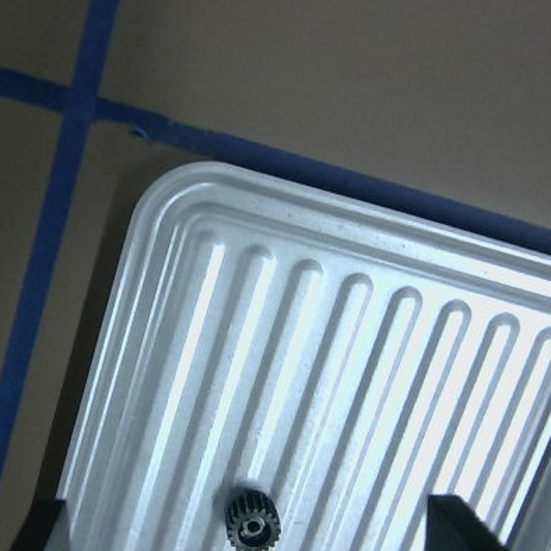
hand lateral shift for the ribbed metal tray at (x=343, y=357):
right: 5 cm
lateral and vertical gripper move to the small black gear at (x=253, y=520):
right: 1 cm, down: 5 cm
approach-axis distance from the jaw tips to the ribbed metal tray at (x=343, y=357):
10 cm
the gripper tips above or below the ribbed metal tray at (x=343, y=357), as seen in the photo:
below
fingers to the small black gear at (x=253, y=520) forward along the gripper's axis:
9 cm
